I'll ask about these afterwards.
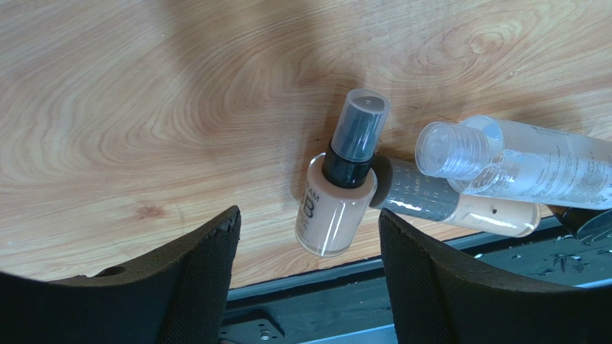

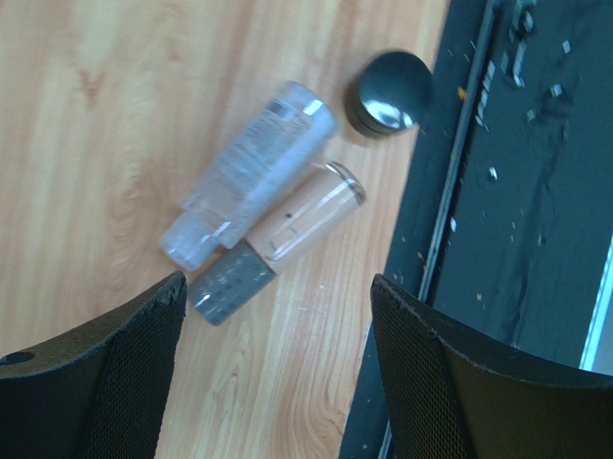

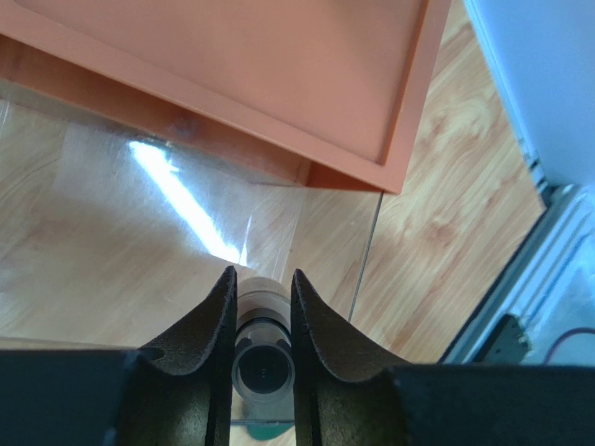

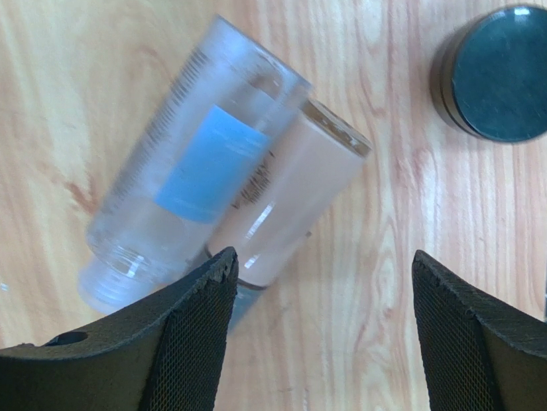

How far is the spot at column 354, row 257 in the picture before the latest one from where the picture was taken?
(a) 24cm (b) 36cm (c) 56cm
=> (b)
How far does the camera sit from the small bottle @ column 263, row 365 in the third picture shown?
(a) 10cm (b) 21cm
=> (a)
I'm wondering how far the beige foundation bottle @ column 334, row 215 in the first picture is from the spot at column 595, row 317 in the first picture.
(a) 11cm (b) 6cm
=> (a)
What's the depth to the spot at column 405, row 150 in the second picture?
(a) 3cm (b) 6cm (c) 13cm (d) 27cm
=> (d)
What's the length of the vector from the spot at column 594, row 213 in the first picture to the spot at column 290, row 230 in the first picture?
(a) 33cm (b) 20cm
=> (b)
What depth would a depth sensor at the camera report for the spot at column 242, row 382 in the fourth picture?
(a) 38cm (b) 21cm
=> (b)
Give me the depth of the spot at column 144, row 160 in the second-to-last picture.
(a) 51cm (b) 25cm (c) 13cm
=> (b)
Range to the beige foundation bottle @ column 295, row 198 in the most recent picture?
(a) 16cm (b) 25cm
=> (a)
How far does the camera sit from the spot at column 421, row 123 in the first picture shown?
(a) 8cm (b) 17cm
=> (b)
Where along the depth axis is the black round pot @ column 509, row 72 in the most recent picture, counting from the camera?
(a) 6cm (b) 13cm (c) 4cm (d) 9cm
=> (b)
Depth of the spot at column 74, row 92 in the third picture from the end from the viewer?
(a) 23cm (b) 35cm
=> (a)
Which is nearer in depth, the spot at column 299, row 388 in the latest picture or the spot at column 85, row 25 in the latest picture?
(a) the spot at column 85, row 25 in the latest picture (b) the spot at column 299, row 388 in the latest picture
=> (a)
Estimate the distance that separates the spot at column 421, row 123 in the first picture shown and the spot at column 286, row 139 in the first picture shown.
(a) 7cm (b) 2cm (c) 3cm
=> (a)
